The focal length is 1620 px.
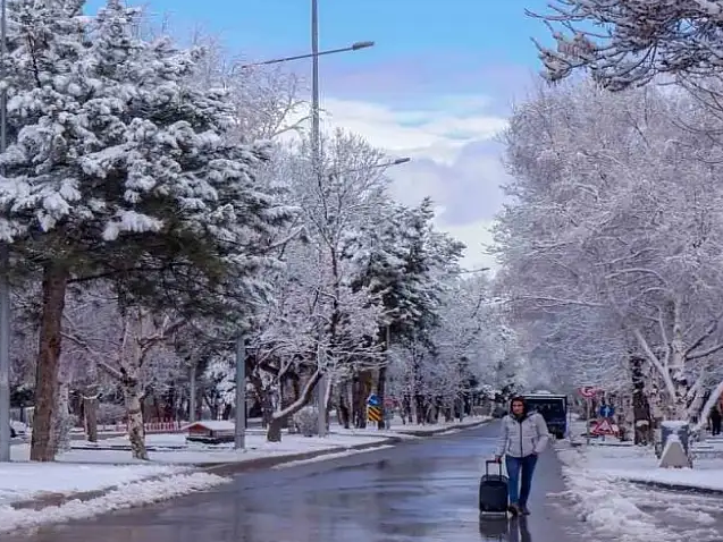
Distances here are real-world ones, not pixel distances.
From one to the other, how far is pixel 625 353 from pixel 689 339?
18.0ft

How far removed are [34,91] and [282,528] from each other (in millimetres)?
15882

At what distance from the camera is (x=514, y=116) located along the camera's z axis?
55.4 m

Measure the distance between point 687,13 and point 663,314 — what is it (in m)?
26.9

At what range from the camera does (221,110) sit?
36.5 metres

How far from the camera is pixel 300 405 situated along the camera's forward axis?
5504 centimetres

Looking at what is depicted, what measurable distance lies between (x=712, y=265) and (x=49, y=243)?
47.8 ft

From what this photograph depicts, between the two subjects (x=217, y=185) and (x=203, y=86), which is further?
(x=203, y=86)

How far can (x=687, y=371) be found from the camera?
4160 centimetres

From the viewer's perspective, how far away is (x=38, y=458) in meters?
36.2

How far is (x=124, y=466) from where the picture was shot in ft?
115

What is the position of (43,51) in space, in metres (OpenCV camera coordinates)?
(-6.95, -4.80, 35.28)

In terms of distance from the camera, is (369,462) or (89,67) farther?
(369,462)

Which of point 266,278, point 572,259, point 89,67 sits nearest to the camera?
point 89,67

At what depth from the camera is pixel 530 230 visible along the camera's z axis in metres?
48.4

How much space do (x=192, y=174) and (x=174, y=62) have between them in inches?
110

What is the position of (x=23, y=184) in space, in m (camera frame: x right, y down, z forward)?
(-7.15, -1.84, 34.11)

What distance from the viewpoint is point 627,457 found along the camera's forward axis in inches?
1803

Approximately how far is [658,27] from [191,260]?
73.6 feet

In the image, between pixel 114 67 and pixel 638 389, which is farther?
pixel 638 389

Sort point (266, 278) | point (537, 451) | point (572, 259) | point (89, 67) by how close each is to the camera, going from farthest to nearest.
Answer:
point (266, 278), point (572, 259), point (89, 67), point (537, 451)

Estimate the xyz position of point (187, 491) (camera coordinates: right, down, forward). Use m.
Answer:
(-3.17, 4.03, 29.53)

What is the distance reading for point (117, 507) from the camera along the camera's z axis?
24.9 m
